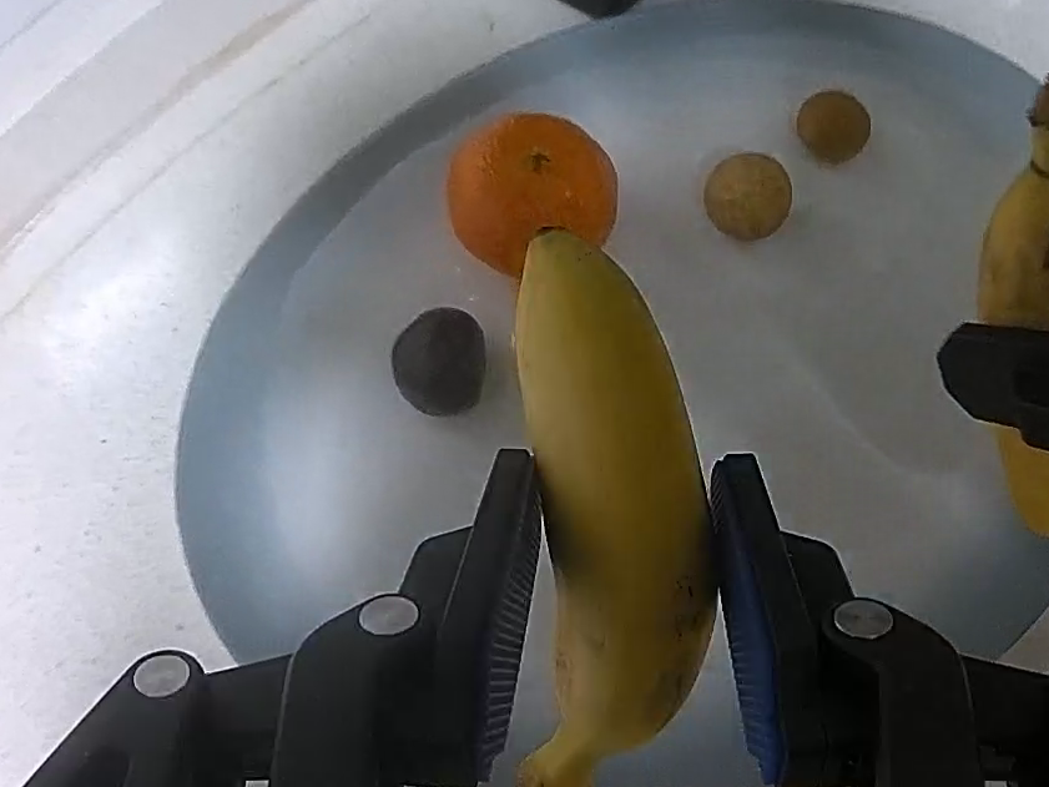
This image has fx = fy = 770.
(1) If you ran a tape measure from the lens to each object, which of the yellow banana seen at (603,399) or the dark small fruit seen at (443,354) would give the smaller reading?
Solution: the yellow banana
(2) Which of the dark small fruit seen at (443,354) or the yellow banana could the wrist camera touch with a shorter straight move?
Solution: the yellow banana
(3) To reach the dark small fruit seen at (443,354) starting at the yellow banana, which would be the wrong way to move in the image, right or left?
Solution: right
